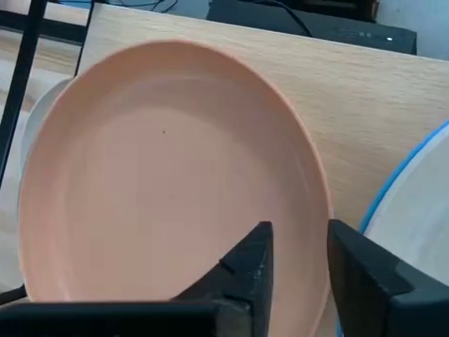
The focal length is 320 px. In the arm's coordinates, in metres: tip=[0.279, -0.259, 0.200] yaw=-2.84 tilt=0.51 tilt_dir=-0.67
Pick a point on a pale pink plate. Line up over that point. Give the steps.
Pale pink plate: at (166, 170)
Going straight down, the gripper lands at: (318, 225)
Gap right in the picture ≈ -0.091 m
Gap up in the picture ≈ 0.027 m
Picture right, in the arm's axes = (cos(yaw), sin(yaw)) = (cos(-2.84), sin(-2.84)) = (-0.955, -0.297)
Picture up, in the arm's axes = (-sin(yaw), cos(yaw)) = (0.297, -0.955)
Move = gap right × picture right + gap up × picture up = -0.091 × (-0.955, -0.297) + 0.027 × (0.297, -0.955) = (0.095, 0.001) m
New position = tip + move = (0.279, -0.259) + (0.095, 0.001) = (0.374, -0.258) m
Distance to move = √(0.095² + 0.001²) = 0.095 m
Lined up already (within 0.02 m)? 0.095 ≥ 0.02, so no
